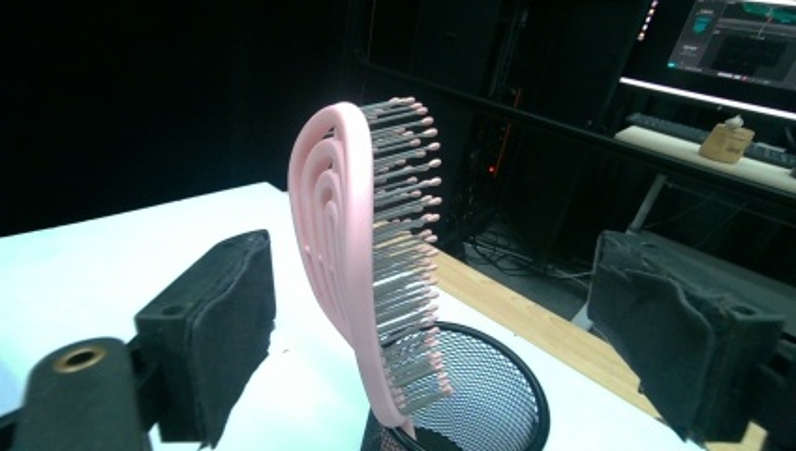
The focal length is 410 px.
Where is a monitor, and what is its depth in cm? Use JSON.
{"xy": [712, 57], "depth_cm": 121.2}
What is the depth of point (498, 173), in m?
2.01
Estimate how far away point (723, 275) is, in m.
1.36
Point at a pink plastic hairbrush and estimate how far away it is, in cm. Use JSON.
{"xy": [361, 202], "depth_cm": 10.4}
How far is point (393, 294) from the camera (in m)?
0.13
